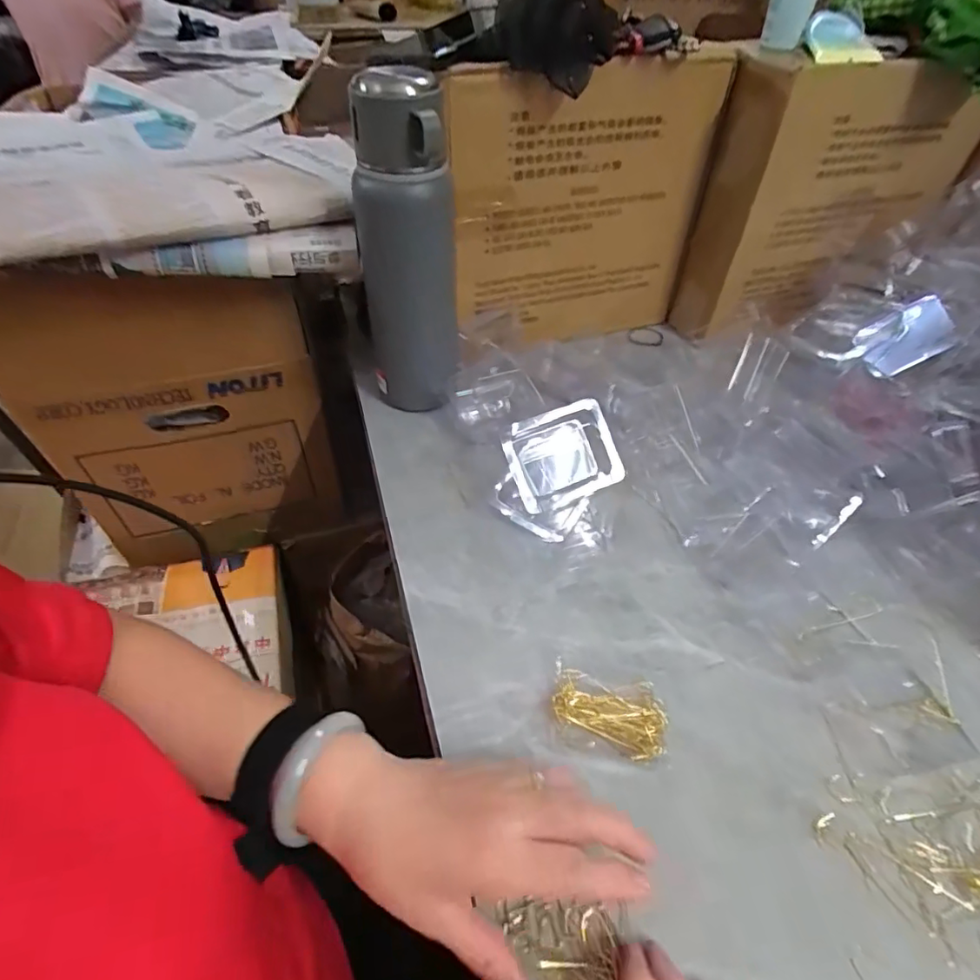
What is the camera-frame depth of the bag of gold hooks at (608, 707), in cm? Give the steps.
Edges: (549, 699), (666, 728)
Actual span parallel to the image plane ≈ 7.8 cm
Apparent span = √((666 - 549)² + (728 - 699)²) = 121 px
Focal length ≈ 550 px
Depth = focal length · actual span / apparent span = 550 · 7.8 / 121 = 35.5 cm
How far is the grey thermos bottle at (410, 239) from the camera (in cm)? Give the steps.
Edges: (397, 67), (412, 412)
Actual span parallel to the image plane ≈ 30.0 cm
Apparent span = √((412 - 397)² + (412 - 67)²) = 345 px
Depth = focal length · actual span / apparent span = 550 · 30.0 / 345 = 47.8 cm
